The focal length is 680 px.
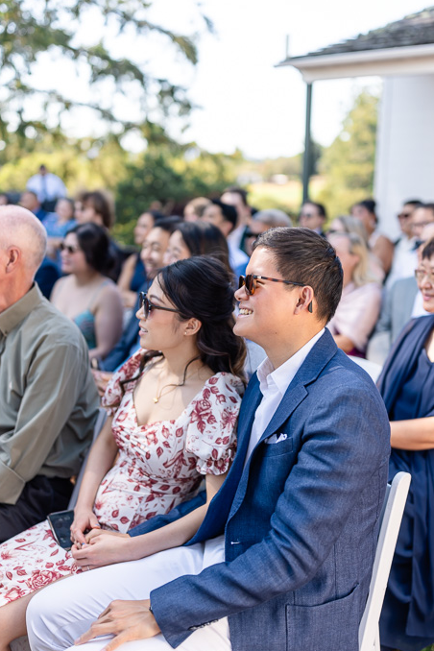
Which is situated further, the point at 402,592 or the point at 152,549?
the point at 402,592

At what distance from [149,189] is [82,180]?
8.02 ft

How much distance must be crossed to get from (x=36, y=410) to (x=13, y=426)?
165 mm

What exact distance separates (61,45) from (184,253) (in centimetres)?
1220

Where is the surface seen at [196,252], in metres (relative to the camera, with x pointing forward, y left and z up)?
(3.96, 0.12, 0.43)

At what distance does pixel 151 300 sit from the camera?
252cm

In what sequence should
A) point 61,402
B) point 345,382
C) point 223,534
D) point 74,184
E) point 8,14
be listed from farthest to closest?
point 74,184 > point 8,14 > point 61,402 > point 223,534 > point 345,382

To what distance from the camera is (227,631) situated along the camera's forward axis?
1802 millimetres

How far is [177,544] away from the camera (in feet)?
7.36

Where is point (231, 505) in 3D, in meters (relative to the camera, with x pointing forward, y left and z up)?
(2.00, -0.04, -0.53)

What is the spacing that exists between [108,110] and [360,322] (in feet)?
41.7

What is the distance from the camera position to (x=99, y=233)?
4.82 meters

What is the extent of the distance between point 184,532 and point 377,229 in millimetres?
9723

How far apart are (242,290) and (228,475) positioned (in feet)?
1.83

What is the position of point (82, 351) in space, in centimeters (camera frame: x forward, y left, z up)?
(293, 58, -11)

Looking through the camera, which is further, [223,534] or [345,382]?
[223,534]

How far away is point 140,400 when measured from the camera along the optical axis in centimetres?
263

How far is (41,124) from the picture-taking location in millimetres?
15617

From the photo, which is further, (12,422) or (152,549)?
(12,422)

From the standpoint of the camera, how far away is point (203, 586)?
5.74ft

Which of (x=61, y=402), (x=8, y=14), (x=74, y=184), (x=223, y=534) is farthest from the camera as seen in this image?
(x=74, y=184)

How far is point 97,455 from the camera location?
2.69 m

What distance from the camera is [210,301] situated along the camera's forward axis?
2.53 metres
